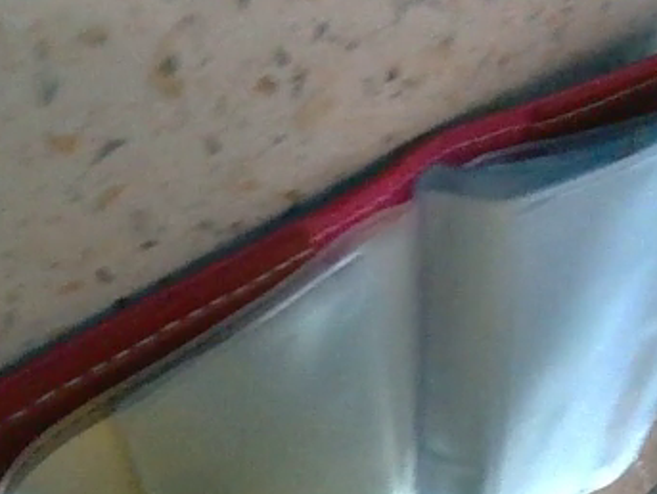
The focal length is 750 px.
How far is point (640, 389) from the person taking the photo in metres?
0.142

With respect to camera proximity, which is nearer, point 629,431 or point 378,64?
point 378,64

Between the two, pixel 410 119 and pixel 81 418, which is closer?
pixel 81 418

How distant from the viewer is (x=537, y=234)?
3.77 inches

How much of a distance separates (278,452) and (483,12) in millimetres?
64

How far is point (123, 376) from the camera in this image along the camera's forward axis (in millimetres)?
78

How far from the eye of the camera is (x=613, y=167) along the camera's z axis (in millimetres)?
100

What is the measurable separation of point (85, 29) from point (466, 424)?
79mm

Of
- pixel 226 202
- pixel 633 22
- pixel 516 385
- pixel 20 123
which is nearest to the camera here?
pixel 20 123

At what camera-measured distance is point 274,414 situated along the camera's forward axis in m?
0.093

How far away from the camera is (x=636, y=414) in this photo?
147 mm

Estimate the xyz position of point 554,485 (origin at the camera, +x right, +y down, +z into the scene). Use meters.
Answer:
(0.041, 0.044, 0.136)

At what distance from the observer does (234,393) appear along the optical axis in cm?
8.7

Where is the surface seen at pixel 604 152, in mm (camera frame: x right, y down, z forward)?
(37, -13, 101)

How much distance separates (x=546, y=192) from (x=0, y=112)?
0.207ft

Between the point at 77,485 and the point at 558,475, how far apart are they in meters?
0.091

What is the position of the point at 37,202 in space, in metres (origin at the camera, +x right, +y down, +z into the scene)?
(-0.026, -0.004, 0.066)

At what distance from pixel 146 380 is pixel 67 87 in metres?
0.032

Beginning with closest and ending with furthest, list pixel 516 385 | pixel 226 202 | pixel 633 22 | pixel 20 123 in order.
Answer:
pixel 20 123
pixel 226 202
pixel 516 385
pixel 633 22

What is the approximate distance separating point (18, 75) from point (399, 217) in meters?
0.051

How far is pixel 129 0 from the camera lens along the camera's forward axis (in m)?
0.065

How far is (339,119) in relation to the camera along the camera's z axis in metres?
0.090

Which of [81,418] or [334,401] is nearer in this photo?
[81,418]
